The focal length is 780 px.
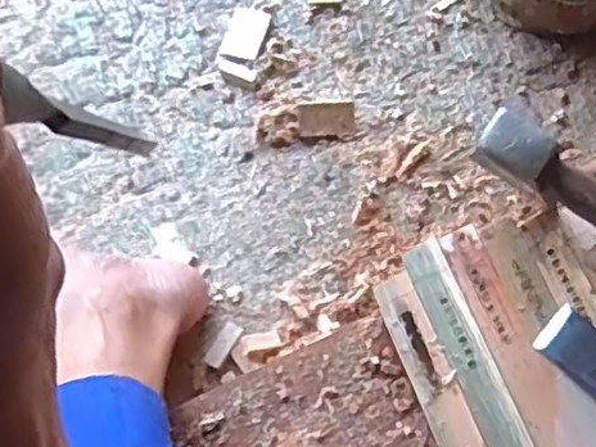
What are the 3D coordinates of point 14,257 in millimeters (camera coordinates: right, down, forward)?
(-62, 7, 194)

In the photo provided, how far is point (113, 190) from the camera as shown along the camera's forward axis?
780 millimetres

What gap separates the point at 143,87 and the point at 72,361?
12.64 inches

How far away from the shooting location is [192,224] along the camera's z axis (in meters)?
0.754

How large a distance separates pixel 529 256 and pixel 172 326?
287 millimetres

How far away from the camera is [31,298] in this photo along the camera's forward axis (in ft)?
0.663

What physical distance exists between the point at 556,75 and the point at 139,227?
0.424 metres

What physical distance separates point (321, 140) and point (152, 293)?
211 mm

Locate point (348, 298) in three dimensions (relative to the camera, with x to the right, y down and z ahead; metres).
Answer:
(0.047, 0.065, 0.696)

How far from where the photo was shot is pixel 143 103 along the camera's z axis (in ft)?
2.640

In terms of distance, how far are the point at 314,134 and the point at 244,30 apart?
143mm

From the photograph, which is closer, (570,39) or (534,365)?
(534,365)

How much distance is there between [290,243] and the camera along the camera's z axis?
731mm

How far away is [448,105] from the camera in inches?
29.26

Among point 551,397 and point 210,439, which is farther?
point 210,439

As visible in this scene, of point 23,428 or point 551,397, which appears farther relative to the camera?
point 551,397

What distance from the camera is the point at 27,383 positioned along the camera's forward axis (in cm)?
21.0

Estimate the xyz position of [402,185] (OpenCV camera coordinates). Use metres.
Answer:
(0.099, -0.036, 0.724)

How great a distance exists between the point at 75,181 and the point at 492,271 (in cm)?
42.1

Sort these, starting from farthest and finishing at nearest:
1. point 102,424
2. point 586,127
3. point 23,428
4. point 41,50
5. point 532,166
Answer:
point 41,50 > point 586,127 > point 102,424 > point 532,166 > point 23,428

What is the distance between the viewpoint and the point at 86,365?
23.01 inches

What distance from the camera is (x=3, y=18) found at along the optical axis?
848 mm

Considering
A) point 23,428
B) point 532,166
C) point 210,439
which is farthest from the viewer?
point 210,439
